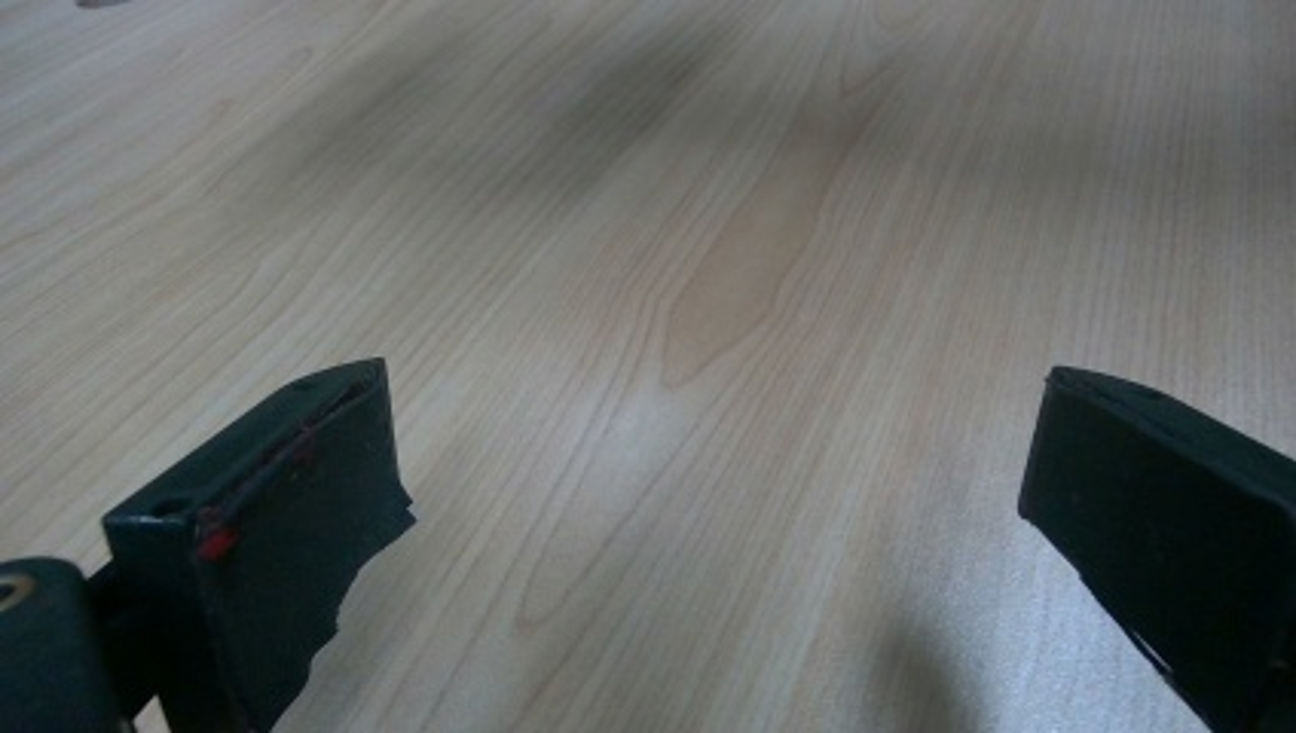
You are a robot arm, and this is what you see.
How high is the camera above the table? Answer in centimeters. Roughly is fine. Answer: Approx. 12 cm
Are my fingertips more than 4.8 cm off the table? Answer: No
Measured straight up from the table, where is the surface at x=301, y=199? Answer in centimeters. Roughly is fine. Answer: Approx. 0 cm
